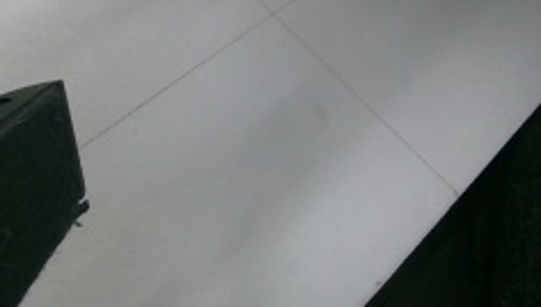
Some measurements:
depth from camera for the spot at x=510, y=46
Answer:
22.8 cm.
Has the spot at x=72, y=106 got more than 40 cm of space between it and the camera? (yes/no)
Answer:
No.
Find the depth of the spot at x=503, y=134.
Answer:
20.9 cm.
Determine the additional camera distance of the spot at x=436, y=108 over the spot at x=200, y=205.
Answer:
3.2 cm.
